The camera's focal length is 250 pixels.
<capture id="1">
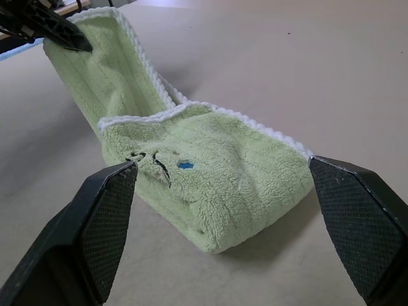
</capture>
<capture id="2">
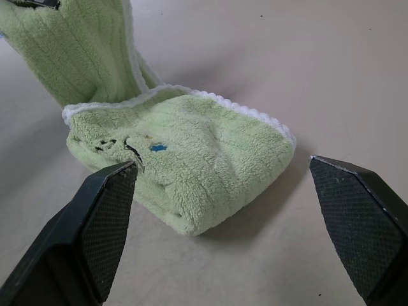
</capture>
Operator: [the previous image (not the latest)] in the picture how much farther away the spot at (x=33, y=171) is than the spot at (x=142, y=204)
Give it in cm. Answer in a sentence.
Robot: Seen from the camera, the spot at (x=33, y=171) lies further off than the spot at (x=142, y=204) by about 5.1 cm.
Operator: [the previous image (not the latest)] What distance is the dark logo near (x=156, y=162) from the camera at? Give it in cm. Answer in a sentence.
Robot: The range from the camera to the dark logo near (x=156, y=162) is 15.7 cm.
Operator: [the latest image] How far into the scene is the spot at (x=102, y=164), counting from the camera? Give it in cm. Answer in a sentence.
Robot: In camera coordinates, the spot at (x=102, y=164) has a depth of 16.4 cm.
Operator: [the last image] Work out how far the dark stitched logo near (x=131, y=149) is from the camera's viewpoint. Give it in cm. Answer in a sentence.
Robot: The dark stitched logo near (x=131, y=149) has a depth from the camera of 15.9 cm.
